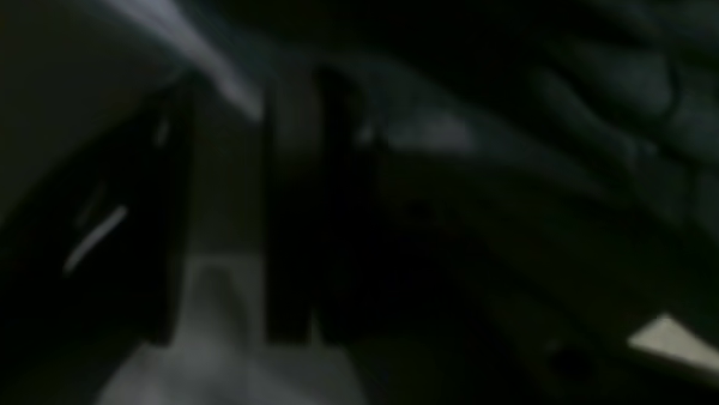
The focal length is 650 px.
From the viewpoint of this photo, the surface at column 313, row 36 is 144 mm away.
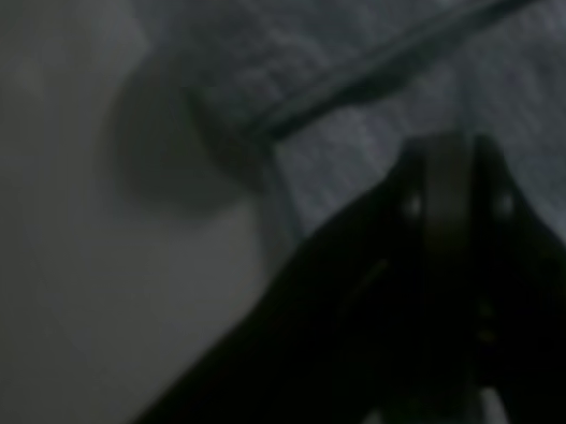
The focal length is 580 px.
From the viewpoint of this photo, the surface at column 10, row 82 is 157 mm away.
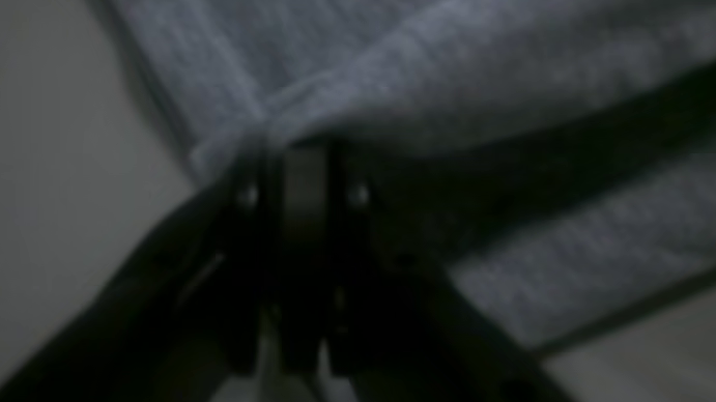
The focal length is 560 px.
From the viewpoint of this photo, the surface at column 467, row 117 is 123 mm away.
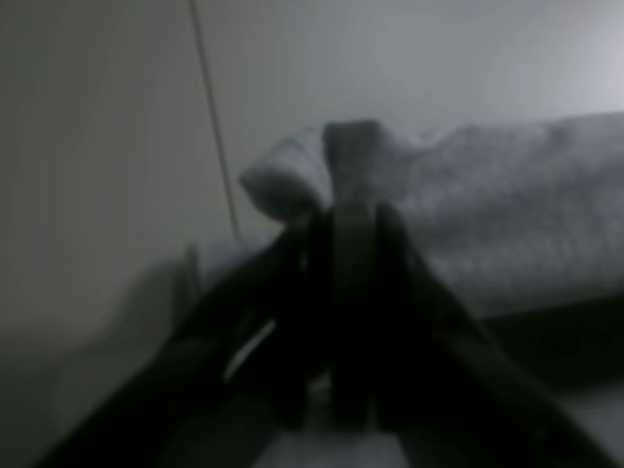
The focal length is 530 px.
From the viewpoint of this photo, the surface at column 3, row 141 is 155 mm away.
